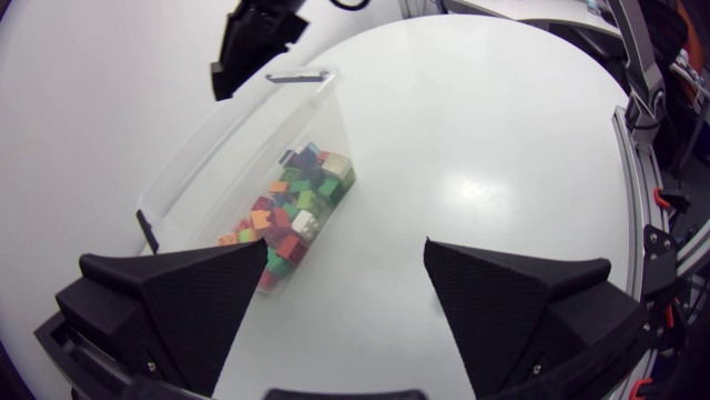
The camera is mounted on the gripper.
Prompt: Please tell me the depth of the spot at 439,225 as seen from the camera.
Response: 30.5 cm.

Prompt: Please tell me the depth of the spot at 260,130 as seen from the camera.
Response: 39.8 cm.

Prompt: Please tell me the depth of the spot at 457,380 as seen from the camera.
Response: 18.2 cm.

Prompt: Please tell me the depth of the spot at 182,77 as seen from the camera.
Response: 48.2 cm.

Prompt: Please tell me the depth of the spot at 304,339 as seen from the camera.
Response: 26.4 cm.

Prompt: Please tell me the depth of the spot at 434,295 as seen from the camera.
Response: 25.3 cm.

